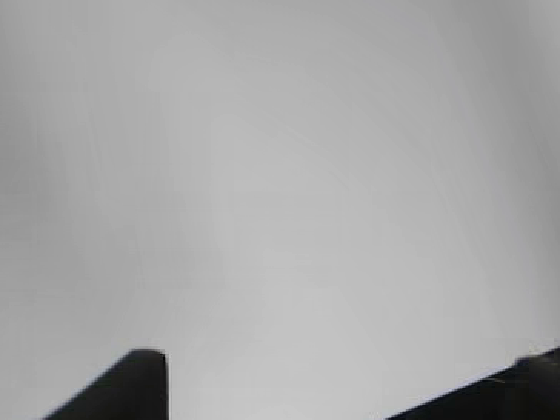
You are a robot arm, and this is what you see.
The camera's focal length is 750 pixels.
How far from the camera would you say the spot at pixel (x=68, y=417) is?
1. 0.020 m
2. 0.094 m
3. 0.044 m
2. 0.094 m
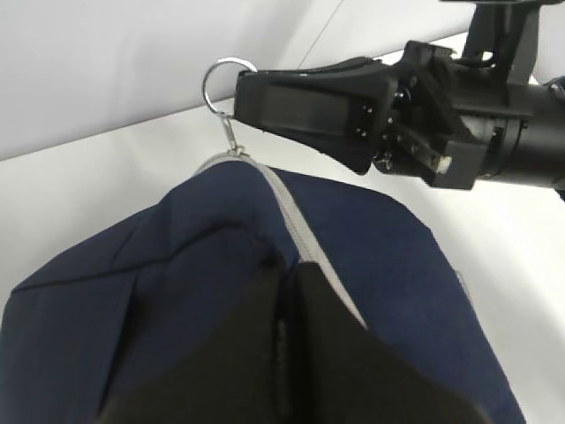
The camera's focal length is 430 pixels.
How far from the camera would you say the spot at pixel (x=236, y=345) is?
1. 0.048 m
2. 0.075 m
2. 0.075 m
